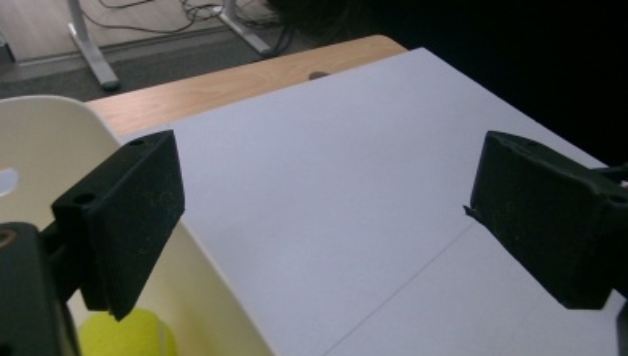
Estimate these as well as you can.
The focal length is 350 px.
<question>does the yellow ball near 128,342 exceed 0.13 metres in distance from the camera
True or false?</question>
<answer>true</answer>
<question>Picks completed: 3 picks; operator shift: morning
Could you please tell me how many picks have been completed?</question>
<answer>3 picks have been completed.</answer>
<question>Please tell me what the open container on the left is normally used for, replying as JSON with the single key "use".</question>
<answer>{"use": "holding or storing items"}</answer>
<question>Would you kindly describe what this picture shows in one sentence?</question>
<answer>Two dark gripper fingers reach over a table covered with white sheets, with a cream-white bin holding a yellow-green ball on the left and cables on the floor behind.</answer>
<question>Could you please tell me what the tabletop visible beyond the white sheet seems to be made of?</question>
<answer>Light-coloured wood or wood laminate</answer>
